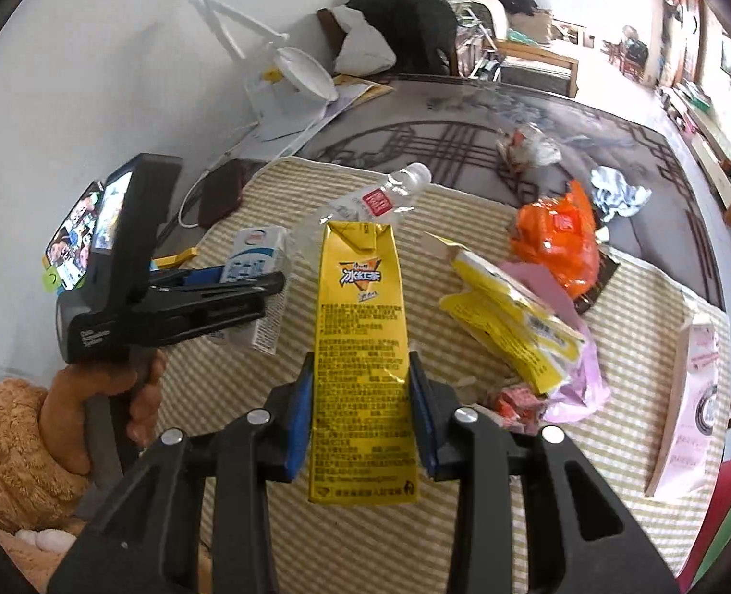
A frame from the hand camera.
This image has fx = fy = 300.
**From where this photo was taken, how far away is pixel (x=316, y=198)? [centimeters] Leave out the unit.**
36.8

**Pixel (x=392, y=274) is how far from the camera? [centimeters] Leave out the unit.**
13.6

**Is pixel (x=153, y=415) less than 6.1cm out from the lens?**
No

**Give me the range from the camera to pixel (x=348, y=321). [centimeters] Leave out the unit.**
12.3

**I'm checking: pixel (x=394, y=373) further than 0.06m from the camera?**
Yes

